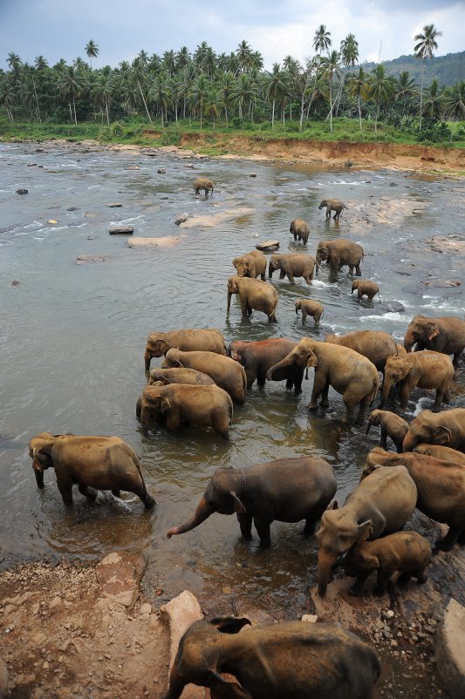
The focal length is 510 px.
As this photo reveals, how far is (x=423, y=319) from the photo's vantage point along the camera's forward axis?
34.4ft

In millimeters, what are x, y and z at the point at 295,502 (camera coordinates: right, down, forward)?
(733, 1786, 5895)

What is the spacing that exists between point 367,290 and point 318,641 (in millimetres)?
12121

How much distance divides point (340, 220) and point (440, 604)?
892 inches

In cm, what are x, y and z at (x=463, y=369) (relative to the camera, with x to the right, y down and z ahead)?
(504, 45, 1101)

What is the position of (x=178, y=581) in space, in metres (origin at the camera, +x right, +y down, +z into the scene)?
(-0.61, 2.63, 5.71)

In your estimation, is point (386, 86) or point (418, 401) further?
point (386, 86)

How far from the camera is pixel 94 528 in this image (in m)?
6.55

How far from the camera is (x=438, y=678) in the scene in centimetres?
455

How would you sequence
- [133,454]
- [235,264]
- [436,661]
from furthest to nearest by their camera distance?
[235,264]
[133,454]
[436,661]

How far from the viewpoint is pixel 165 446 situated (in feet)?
27.3

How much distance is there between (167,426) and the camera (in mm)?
8445

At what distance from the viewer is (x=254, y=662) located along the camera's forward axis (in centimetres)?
390

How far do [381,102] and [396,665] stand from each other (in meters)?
86.9

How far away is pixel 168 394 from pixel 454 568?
4.61 m

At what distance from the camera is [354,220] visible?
1019 inches

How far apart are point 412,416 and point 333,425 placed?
1560 mm

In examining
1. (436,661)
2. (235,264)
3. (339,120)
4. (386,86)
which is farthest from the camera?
(339,120)

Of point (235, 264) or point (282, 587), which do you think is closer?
point (282, 587)

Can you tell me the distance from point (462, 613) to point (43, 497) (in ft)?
17.9

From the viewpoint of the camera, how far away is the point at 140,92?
79875mm

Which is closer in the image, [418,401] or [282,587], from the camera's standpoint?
[282,587]

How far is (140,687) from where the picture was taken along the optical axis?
14.9ft
